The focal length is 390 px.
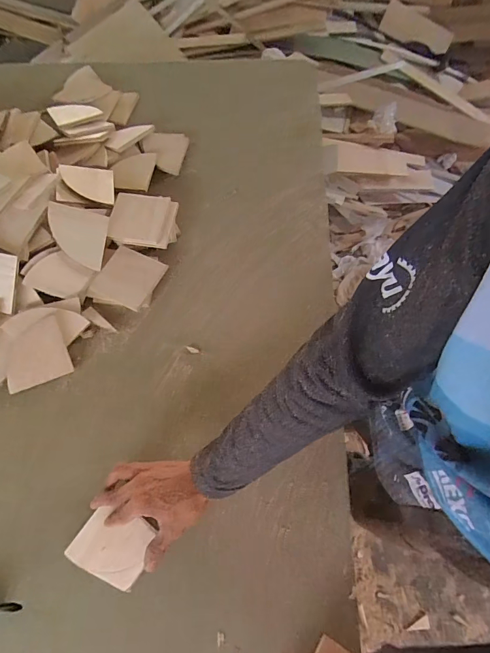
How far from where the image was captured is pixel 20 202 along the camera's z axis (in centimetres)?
65.0

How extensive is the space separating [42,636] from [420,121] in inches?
70.22

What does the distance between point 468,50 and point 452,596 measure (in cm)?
194.0

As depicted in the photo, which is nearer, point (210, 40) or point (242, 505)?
point (242, 505)

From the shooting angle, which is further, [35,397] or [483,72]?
[483,72]

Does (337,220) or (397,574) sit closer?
(397,574)

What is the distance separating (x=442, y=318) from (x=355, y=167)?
121.2 cm

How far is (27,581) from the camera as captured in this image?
518 millimetres

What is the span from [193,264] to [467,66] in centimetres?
156.7

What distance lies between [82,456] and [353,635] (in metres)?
0.43

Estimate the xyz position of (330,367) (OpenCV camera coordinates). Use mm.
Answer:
(83, 40, 377)

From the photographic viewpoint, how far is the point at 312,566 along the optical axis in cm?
51.9

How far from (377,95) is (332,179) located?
16.54 inches

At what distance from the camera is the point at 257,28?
141.8 centimetres

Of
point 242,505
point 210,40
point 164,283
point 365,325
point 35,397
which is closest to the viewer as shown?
point 365,325

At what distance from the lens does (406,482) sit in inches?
19.43

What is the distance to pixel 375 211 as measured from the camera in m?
1.56

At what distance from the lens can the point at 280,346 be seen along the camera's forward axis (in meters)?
0.65

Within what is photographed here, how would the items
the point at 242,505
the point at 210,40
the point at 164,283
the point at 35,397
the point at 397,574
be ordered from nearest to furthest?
the point at 242,505 < the point at 35,397 < the point at 164,283 < the point at 397,574 < the point at 210,40

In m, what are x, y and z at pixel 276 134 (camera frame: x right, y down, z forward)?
(0.072, -0.449, 0.904)

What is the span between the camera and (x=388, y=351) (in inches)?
13.14

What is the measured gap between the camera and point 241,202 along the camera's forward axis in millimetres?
782

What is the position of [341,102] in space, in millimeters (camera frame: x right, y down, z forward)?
(344, -801, 1382)
